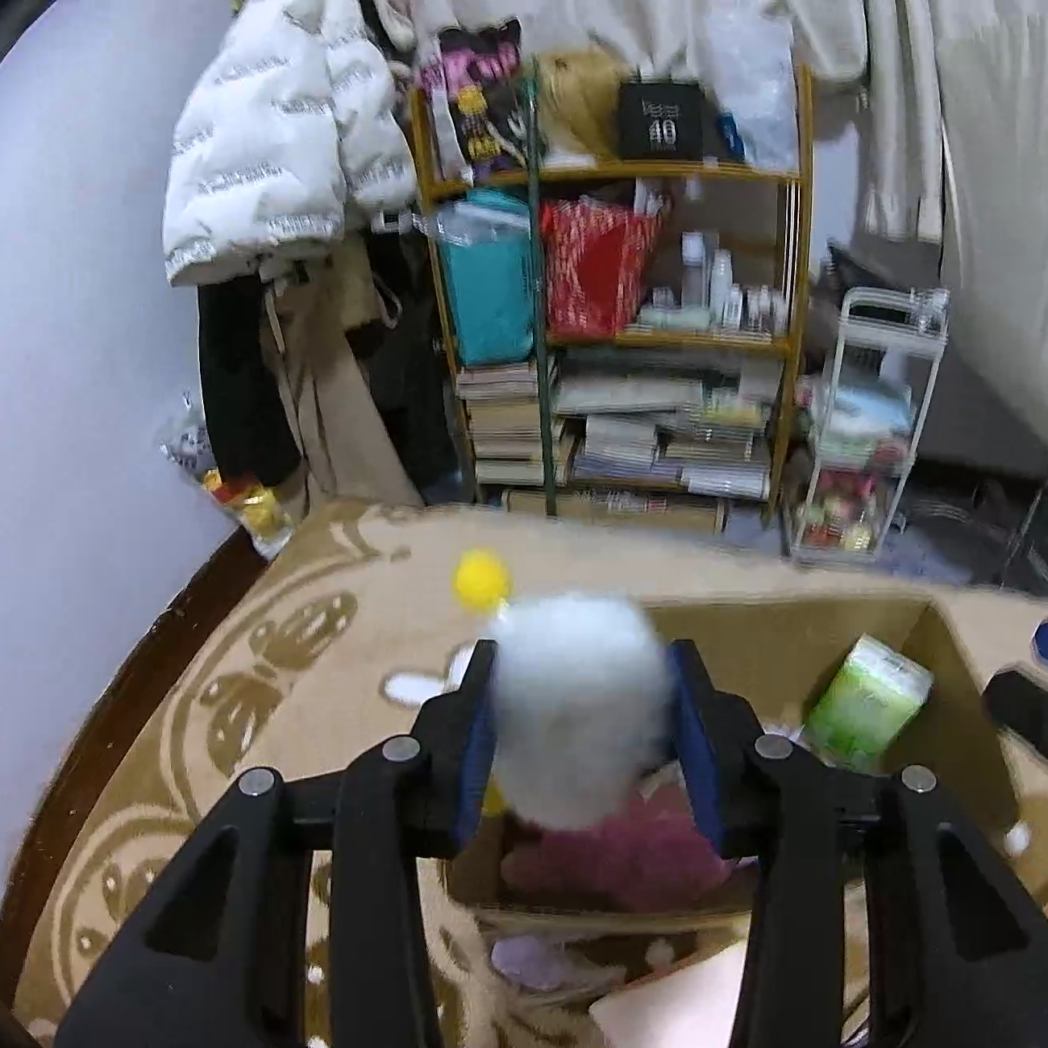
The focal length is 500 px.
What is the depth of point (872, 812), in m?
0.064
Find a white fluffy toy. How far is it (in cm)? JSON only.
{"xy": [580, 689], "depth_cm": 9.4}
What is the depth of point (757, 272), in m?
0.928
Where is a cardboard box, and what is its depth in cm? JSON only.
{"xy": [776, 653], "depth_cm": 25.8}
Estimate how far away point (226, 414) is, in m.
0.776
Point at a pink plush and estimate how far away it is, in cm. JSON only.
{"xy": [646, 857], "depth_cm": 20.3}
